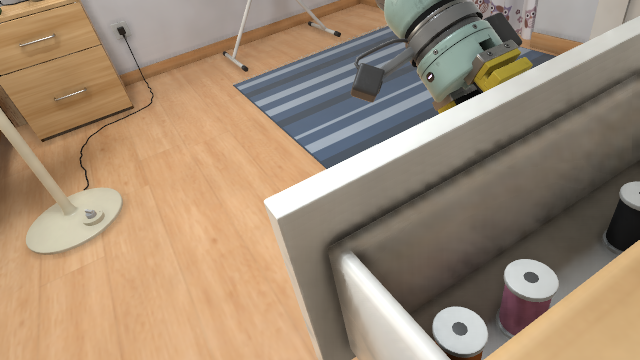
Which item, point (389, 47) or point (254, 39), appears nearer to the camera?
point (389, 47)

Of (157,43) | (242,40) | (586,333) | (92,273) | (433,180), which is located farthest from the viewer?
(242,40)

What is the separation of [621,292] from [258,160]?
145.8cm

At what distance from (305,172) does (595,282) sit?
1.314 meters

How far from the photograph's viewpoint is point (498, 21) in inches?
13.75

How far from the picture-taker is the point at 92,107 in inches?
78.40

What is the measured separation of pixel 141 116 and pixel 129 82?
0.524m

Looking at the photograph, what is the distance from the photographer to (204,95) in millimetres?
2085

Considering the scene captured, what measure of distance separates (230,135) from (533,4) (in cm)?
149.9

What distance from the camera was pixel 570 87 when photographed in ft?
0.843

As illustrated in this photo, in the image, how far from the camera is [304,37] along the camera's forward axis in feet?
8.323

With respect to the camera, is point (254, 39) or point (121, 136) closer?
point (121, 136)

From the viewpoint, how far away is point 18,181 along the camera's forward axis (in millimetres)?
1704

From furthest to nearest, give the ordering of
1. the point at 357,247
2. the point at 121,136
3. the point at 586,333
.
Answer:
the point at 121,136 > the point at 357,247 > the point at 586,333

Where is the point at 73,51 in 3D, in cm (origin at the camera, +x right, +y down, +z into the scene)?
(-114.3, -59.6, 184.1)

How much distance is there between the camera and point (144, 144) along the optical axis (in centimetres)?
177.3

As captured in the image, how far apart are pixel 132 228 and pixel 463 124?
1.324 metres

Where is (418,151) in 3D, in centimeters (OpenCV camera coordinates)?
(5.3, -1.5, 21.2)

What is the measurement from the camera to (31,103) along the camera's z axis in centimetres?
185.5

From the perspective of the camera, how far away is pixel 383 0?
1.218 feet

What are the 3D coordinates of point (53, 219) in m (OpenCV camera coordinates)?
(-0.929, 0.138, 1.383)

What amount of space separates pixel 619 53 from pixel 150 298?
1.122 meters
